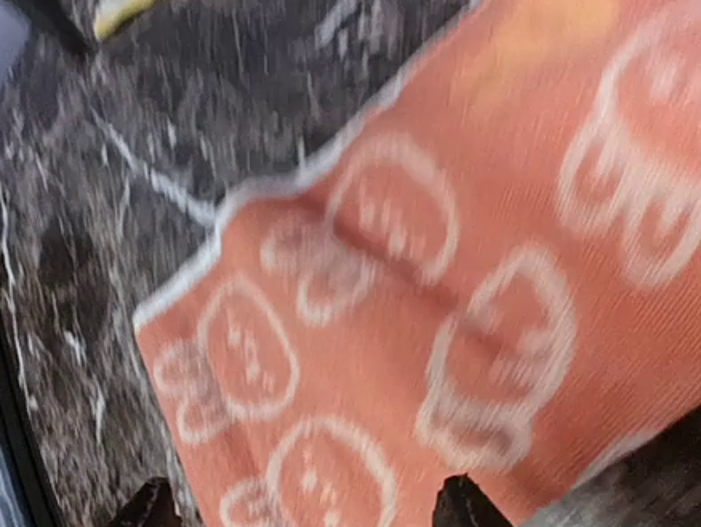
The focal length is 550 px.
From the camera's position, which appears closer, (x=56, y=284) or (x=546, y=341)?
(x=546, y=341)

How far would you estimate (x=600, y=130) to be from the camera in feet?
0.43

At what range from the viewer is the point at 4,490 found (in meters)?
0.32

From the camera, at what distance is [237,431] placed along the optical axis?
7.50 inches

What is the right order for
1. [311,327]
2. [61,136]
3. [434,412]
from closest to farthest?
[434,412] < [311,327] < [61,136]

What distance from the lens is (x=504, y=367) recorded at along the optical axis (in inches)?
5.28

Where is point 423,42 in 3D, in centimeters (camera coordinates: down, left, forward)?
(-7.9, -2.7, 18.6)

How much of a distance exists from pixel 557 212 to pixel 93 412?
0.828 feet

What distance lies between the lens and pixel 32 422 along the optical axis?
0.31 metres

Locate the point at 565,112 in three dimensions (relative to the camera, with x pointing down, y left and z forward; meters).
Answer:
(-0.041, -0.060, 0.141)

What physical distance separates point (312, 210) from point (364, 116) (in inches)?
1.57

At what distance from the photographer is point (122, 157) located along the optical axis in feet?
0.96

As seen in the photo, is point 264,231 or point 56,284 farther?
point 56,284

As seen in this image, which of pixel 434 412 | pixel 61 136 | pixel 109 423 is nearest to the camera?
pixel 434 412

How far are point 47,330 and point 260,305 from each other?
0.21 metres

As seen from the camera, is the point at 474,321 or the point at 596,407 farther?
the point at 474,321

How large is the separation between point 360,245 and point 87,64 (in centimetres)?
30.0

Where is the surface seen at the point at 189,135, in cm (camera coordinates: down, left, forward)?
(-6.3, 7.9, 25.7)

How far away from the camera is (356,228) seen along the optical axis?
0.586ft

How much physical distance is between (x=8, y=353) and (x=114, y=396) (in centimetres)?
16.1

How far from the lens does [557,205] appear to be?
140 millimetres

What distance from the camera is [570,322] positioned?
12.8 cm

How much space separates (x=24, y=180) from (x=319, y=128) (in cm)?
31.0
